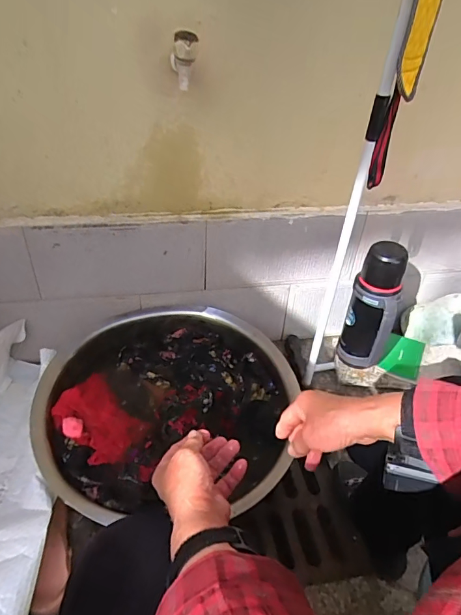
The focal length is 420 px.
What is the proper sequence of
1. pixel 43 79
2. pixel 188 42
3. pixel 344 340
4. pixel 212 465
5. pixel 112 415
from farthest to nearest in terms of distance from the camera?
pixel 344 340
pixel 112 415
pixel 43 79
pixel 188 42
pixel 212 465

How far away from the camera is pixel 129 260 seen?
0.996 m

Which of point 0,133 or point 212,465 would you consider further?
point 0,133

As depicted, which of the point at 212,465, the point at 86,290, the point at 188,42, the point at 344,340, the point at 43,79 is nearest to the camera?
the point at 212,465

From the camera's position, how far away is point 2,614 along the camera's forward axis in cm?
60.2

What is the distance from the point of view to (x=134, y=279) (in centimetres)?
103.4

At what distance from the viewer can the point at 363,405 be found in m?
0.415

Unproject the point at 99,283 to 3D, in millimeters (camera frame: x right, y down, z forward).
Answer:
(-318, -59, 1016)

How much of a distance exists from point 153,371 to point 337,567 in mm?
559

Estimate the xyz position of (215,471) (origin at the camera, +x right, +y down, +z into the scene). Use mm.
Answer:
(-17, 185, 470)

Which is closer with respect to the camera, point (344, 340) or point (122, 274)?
point (122, 274)

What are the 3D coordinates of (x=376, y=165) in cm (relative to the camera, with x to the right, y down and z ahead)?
(21.8, -21.1, 63.4)

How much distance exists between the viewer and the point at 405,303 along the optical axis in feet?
4.368

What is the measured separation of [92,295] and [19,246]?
0.646 ft

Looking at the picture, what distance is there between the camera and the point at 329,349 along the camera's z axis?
1.293 metres

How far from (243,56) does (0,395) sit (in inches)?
36.17

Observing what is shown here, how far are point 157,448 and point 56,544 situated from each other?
23.1 cm

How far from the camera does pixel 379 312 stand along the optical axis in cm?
98.5

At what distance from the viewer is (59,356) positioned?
34.94 inches

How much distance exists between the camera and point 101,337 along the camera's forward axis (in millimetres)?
1026

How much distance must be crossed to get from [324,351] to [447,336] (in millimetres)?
345

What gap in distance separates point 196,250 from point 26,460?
1.941 ft

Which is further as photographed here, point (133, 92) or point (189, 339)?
point (189, 339)
